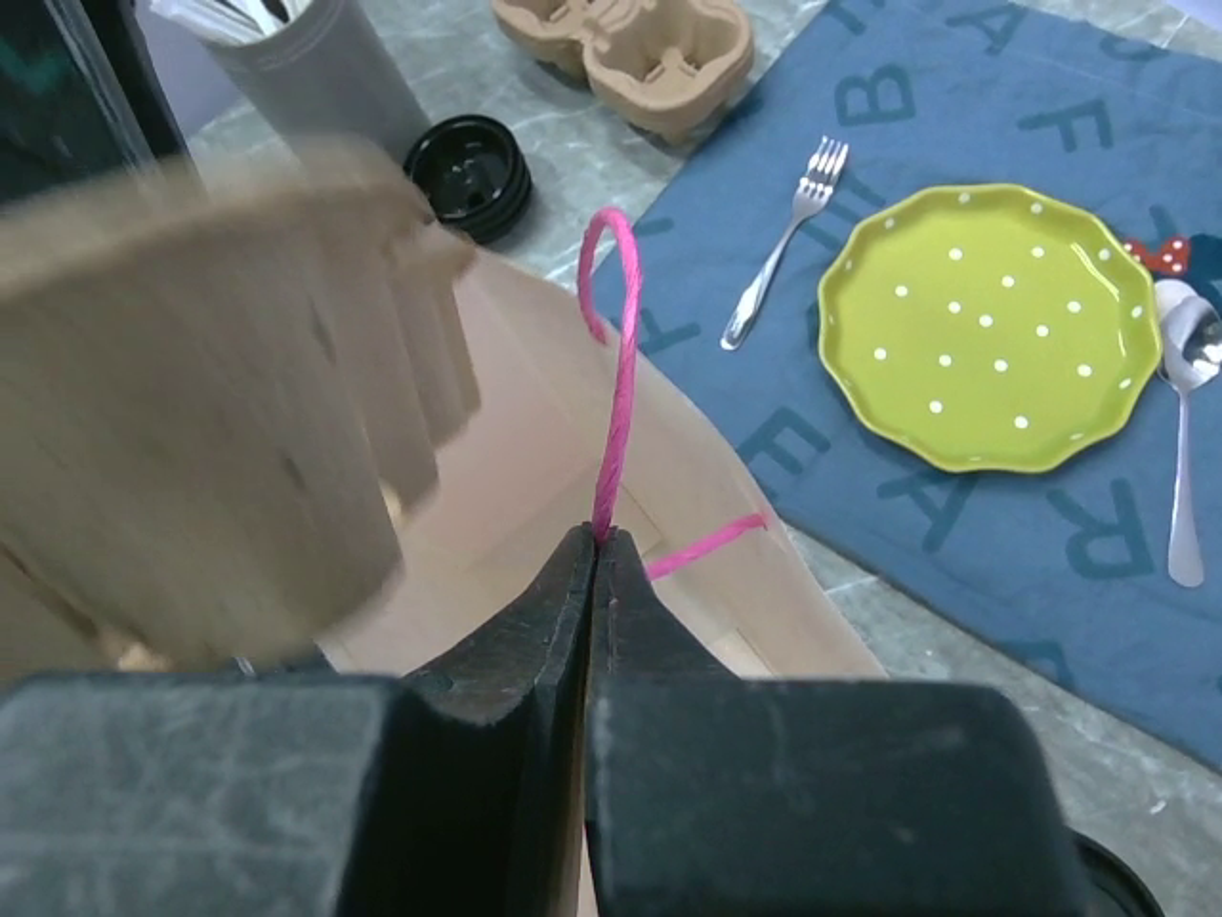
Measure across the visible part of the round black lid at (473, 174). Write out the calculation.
Actual size ≈ 9.4 cm
Opposite edges: (439, 125), (511, 228)
Size in pixels = √((511 - 439)² + (228 - 125)²) = 126 px
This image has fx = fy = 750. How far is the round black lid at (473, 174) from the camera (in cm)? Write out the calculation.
Depth = focal length · actual size / size in pixels = 750 · 9.4 / 126 = 56.0 cm
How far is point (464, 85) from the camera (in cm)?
62.4
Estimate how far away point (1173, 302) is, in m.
0.443
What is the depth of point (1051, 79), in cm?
51.8
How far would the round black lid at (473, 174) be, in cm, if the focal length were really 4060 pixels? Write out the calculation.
Depth = focal length · actual size / size in pixels = 4060 · 9.4 / 126 = 302.9 cm
